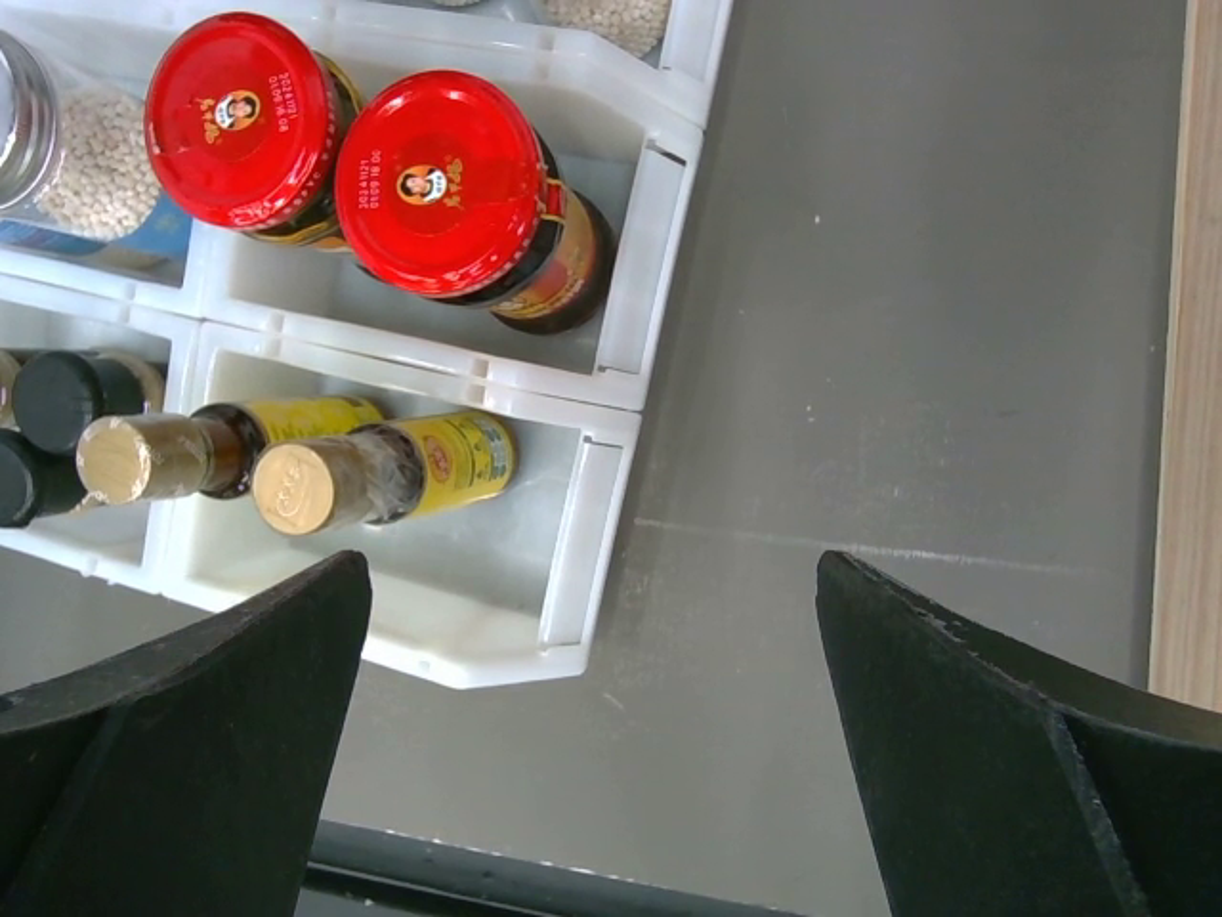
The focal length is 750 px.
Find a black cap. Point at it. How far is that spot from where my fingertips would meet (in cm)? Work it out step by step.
Where the fingertips would meet: pixel (592, 566), depth ≈ 14.9 cm
Black cap: pixel (65, 390), depth ≈ 28.5 cm
Ahead = object depth - fingertip depth = 28.5 - 14.9 = 13.6 cm
Right of the fingertips ≈ -20.7 cm
Down from the fingertips ≈ -4.9 cm
Distance = √(ahead² + right² + down²) = √(13.6² + (-20.7)² + (-4.9)²) = 25.2 cm
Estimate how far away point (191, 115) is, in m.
0.233
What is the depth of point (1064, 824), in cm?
7.0
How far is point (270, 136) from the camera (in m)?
0.229
